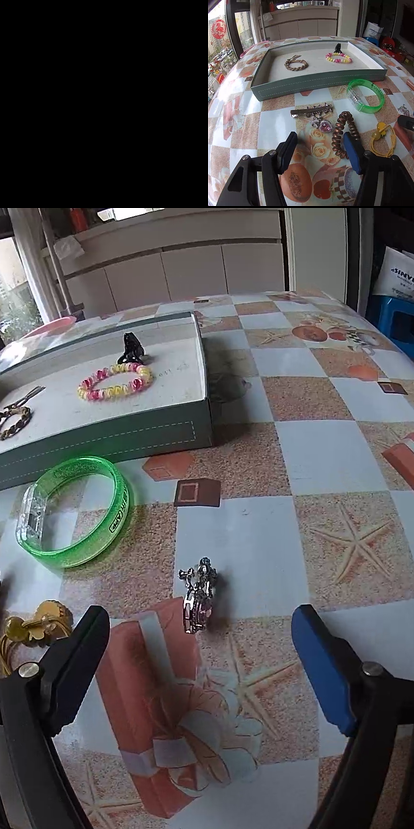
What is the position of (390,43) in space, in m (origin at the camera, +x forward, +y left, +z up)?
(1.158, -1.509, 1.229)

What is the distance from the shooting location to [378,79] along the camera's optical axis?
0.613 feet

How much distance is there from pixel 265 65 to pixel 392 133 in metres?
0.318

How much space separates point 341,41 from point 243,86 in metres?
0.347

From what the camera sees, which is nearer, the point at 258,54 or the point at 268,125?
the point at 268,125

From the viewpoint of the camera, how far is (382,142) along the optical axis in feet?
0.348

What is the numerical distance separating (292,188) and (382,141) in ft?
0.460

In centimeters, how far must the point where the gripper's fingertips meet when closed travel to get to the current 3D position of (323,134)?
0.5

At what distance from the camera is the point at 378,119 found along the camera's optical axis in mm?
132

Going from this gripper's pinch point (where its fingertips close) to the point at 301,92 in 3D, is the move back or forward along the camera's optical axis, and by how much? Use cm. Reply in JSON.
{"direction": "forward", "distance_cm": 5.1}

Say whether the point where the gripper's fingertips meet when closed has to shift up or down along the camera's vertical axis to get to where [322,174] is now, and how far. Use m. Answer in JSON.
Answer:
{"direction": "down", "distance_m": 0.042}

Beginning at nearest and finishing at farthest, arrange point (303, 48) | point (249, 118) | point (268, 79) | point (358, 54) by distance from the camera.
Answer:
point (249, 118), point (268, 79), point (358, 54), point (303, 48)

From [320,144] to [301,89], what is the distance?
99 mm

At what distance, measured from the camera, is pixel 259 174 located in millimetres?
91

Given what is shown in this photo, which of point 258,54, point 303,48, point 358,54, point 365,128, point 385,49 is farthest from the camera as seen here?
point 385,49

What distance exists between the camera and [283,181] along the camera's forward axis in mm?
88

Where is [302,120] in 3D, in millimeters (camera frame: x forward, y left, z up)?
(142, 13, -25)

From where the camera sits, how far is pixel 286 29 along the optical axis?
43.95 inches

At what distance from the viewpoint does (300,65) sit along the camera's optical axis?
23.4 centimetres

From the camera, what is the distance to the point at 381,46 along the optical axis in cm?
126.5

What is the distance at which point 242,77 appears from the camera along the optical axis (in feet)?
0.759

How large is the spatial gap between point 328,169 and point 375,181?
0.068 metres

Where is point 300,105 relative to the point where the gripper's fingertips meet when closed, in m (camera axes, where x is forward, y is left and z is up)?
(0.032, 0.028, 0.038)

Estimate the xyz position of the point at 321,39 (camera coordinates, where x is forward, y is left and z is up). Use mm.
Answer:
(415, -45, 322)

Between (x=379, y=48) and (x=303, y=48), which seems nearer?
(x=303, y=48)

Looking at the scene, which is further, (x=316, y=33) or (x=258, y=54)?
(x=316, y=33)

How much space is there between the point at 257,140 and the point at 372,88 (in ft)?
0.747
